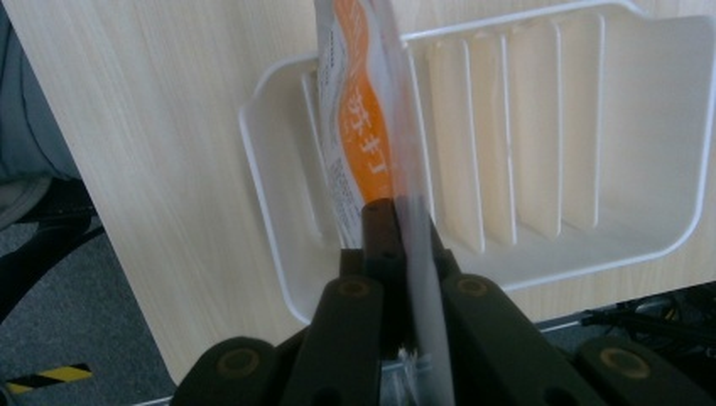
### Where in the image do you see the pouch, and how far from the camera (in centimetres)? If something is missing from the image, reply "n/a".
(362, 127), 12.0 centimeters

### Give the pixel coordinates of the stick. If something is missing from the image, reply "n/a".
n/a

